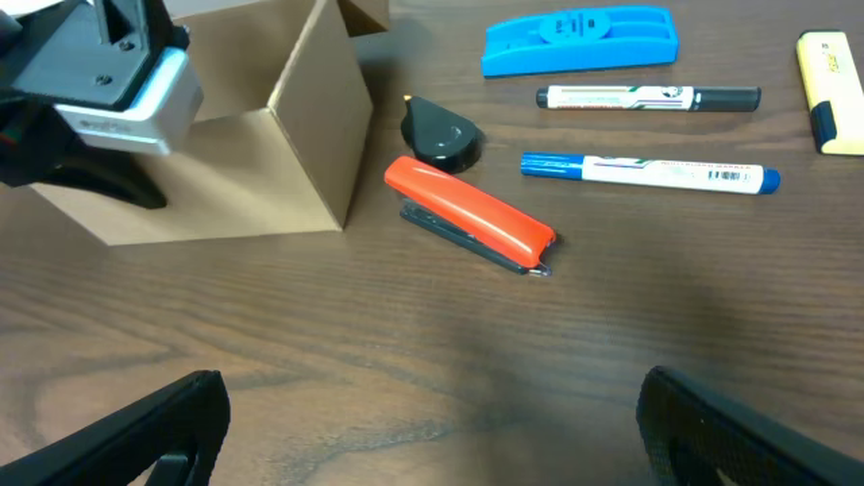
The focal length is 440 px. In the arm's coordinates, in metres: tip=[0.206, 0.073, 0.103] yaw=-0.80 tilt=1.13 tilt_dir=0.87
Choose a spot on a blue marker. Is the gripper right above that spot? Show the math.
Blue marker: at (724, 177)
Going straight down, the gripper lands: below the image
Gap right in the image ≈ 0.144 m
Gap up in the image ≈ 0.146 m
Image right, in the arm's axes = (cos(yaw), sin(yaw)) = (cos(-0.80), sin(-0.80)) = (0.697, -0.717)
Image up, in the arm's axes = (-sin(yaw), cos(yaw)) = (0.717, 0.697)
Move = gap right × image right + gap up × image up = 0.144 × (0.697, -0.717) + 0.146 × (0.717, 0.697) = (0.205, -0.001) m
Target = tip + move = (0.206, 0.073) + (0.205, -0.001) = (0.411, 0.072) m
Distance to move = √(0.205² + (-0.001)²) = 0.205 m
Lined up (within 0.02 m)? 0.205 ≥ 0.02, so no
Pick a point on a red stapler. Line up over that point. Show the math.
Red stapler: at (448, 208)
Going straight down, the gripper lands: below the image
Gap right in the image ≈ -0.006 m
Gap up in the image ≈ 0.133 m
Image right, in the arm's axes = (cos(yaw), sin(yaw)) = (cos(-0.80), sin(-0.80)) = (0.697, -0.717)
Image up, in the arm's axes = (-sin(yaw), cos(yaw)) = (0.717, 0.697)
Move = gap right × image right + gap up × image up = -0.006 × (0.697, -0.717) + 0.133 × (0.717, 0.697) = (0.091, 0.097) m
Target = tip + move = (0.206, 0.073) + (0.091, 0.097) = (0.297, 0.170) m
Distance to move = √(0.091² + 0.097²) = 0.133 m
Lined up before moving (within 0.02 m)? 0.133 ≥ 0.02, so no
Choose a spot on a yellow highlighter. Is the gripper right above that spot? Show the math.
Yellow highlighter: at (832, 85)
Going straight down, the gripper lands: below the image
Gap right in the image ≈ 0.230 m
Gap up in the image ≈ 0.210 m
Image right, in the arm's axes = (cos(yaw), sin(yaw)) = (cos(-0.80), sin(-0.80)) = (0.697, -0.717)
Image up, in the arm's axes = (-sin(yaw), cos(yaw)) = (0.717, 0.697)
Move = gap right × image right + gap up × image up = 0.230 × (0.697, -0.717) + 0.210 × (0.717, 0.697) = (0.311, -0.019) m
Target = tip + move = (0.206, 0.073) + (0.311, -0.019) = (0.517, 0.054) m
Distance to move = √(0.311² + (-0.019)²) = 0.312 m
Lined up (within 0.02 m)? 0.312 ≥ 0.02, so no
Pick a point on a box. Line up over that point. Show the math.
Box: at (257, 180)
Going straight down, the gripper lands: below the image
Gap right in the image ≈ -0.113 m
Gap up in the image ≈ 0.155 m
Image right, in the arm's axes = (cos(yaw), sin(yaw)) = (cos(-0.80), sin(-0.80)) = (0.697, -0.717)
Image up, in the arm's axes = (-sin(yaw), cos(yaw)) = (0.717, 0.697)
Move = gap right × image right + gap up × image up = -0.113 × (0.697, -0.717) + 0.155 × (0.717, 0.697) = (0.032, 0.189) m
Target = tip + move = (0.206, 0.073) + (0.032, 0.189) = (0.238, 0.262) m
Distance to move = √(0.032² + 0.189²) = 0.192 m
Lined up before moving (within 0.02 m)? 0.192 ≥ 0.02, so no
